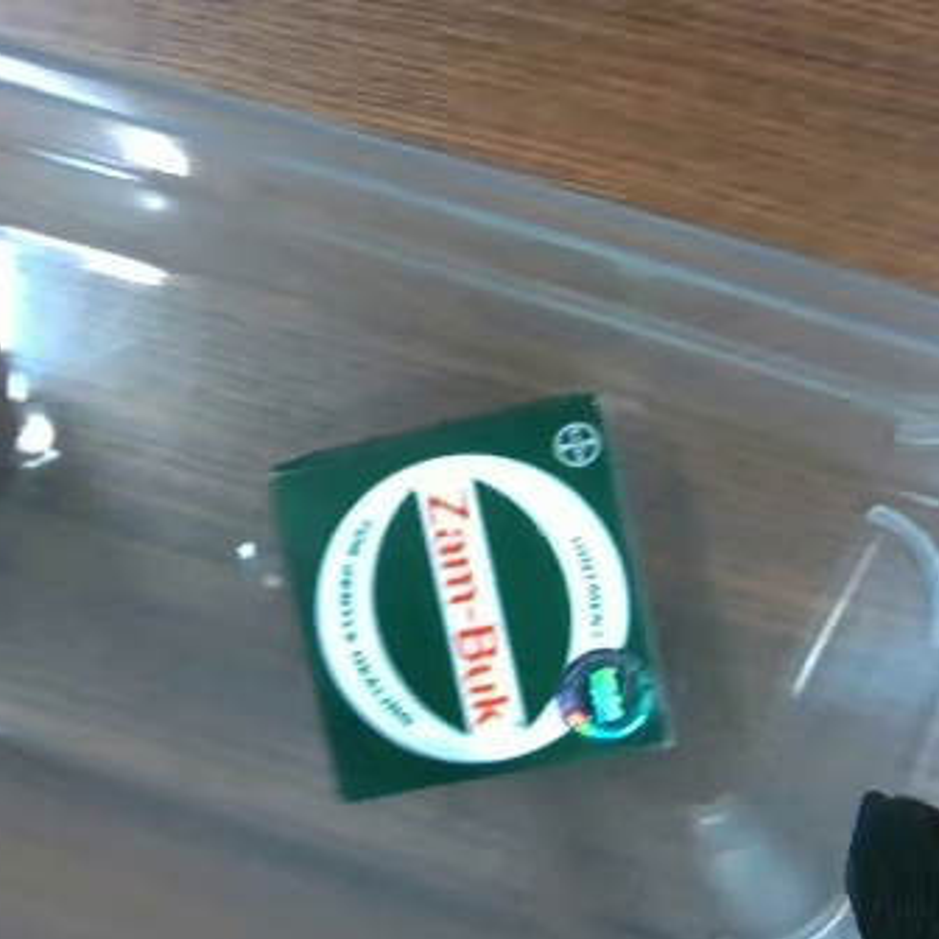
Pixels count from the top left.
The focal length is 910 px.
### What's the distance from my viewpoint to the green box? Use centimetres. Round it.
16 centimetres

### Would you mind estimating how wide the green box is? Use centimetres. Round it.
6 centimetres

